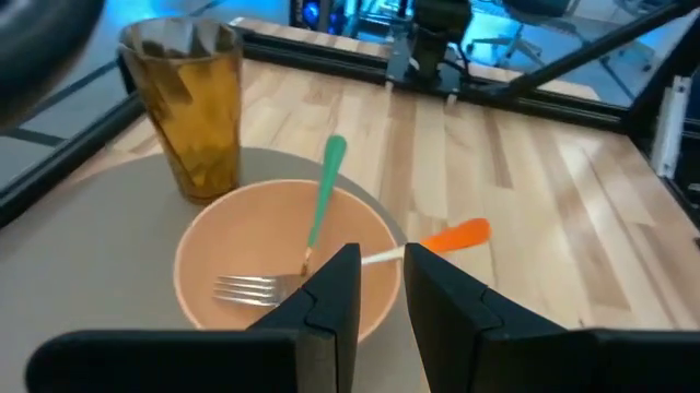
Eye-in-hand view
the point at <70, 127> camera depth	1672 mm
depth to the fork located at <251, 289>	273 mm
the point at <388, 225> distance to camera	373 mm
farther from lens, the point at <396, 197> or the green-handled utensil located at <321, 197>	the point at <396, 197>
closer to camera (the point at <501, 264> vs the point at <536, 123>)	the point at <501, 264>
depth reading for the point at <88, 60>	2149 mm
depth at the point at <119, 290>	281 mm
